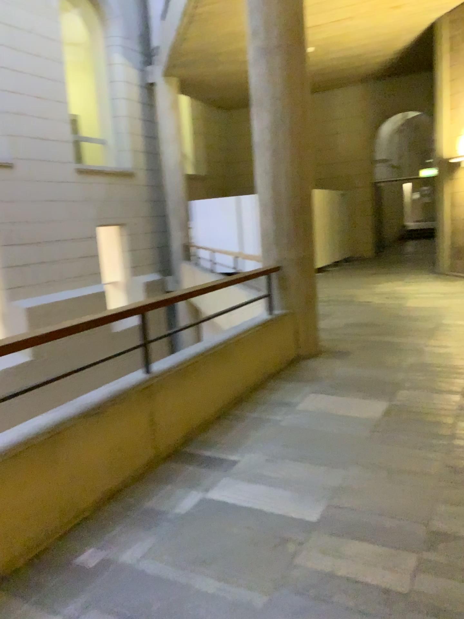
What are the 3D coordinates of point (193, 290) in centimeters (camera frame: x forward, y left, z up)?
(345, 25, 8)

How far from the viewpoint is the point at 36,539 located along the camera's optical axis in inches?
88.9

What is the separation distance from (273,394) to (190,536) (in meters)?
1.90

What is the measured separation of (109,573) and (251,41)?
4.31 metres

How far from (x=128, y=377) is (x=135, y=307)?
409 mm

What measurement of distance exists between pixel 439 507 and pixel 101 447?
167 centimetres

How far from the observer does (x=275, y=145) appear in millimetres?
4664

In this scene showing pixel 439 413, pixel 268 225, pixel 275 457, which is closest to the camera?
pixel 275 457

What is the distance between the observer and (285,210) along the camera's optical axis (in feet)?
15.7

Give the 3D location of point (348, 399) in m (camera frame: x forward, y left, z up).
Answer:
(3.84, -0.87, -0.72)

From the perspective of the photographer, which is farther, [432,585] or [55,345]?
[55,345]

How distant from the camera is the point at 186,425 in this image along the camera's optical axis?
11.2ft

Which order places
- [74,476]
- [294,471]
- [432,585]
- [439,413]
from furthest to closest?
1. [439,413]
2. [294,471]
3. [74,476]
4. [432,585]

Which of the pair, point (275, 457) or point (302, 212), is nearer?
point (275, 457)

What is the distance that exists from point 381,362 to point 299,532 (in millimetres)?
2604

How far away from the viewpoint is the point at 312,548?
2.14 metres

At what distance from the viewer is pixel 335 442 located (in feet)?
10.3

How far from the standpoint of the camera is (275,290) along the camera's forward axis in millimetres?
4863

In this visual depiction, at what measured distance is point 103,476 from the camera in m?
2.70

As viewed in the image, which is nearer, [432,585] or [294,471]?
[432,585]

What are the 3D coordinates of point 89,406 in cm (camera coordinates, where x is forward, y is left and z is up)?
(266, 73, -53)

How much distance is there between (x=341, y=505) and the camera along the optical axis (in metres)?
2.44

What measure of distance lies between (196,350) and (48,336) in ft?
4.37
